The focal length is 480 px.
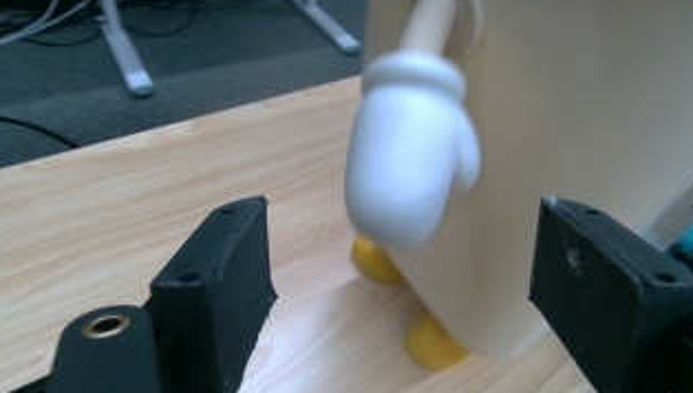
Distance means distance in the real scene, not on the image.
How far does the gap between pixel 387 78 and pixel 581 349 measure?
0.080 m

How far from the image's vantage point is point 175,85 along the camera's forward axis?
153.0cm

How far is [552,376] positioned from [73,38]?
1.827m

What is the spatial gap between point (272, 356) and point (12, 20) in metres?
1.876

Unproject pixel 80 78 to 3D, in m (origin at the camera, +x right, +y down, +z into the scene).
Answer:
(-0.825, -0.366, 1.503)

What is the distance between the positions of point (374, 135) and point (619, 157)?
7.4cm

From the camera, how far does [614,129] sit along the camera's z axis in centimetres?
13.4

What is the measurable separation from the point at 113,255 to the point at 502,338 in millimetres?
263

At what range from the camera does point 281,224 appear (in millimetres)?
371

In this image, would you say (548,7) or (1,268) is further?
(1,268)

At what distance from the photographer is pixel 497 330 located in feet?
0.714

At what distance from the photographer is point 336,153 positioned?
0.433 metres

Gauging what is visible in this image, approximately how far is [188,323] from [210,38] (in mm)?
1841

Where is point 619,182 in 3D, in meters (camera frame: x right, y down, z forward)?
(0.083, -0.004, 0.143)

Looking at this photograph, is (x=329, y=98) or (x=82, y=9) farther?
(x=82, y=9)

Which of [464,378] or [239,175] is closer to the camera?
[464,378]

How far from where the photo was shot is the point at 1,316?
0.972ft

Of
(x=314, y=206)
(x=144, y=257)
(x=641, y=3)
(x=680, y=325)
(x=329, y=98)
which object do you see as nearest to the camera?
(x=680, y=325)

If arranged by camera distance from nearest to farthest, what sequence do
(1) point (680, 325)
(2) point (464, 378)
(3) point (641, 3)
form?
1. (1) point (680, 325)
2. (3) point (641, 3)
3. (2) point (464, 378)

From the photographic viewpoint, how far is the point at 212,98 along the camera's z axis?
150.4 centimetres

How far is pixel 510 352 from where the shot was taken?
231 mm

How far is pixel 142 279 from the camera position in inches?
12.79

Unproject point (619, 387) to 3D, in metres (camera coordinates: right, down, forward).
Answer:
(0.042, 0.029, 0.072)
